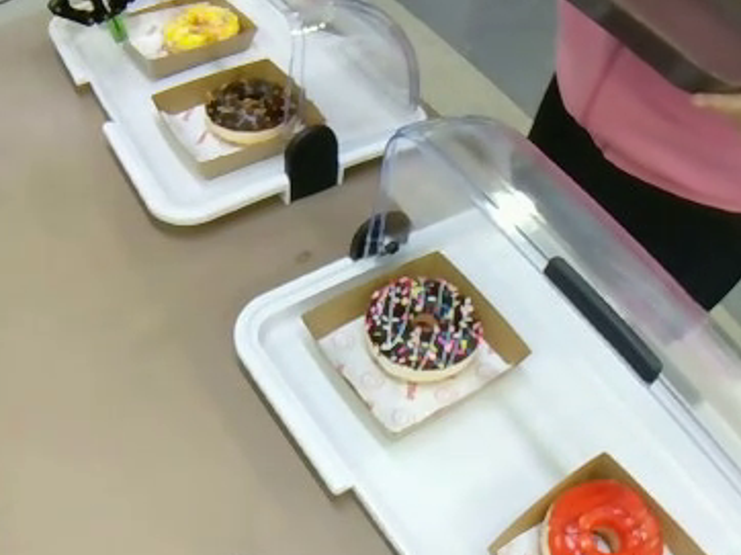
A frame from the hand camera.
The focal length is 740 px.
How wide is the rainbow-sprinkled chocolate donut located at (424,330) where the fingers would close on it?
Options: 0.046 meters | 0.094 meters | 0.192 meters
0.094 meters
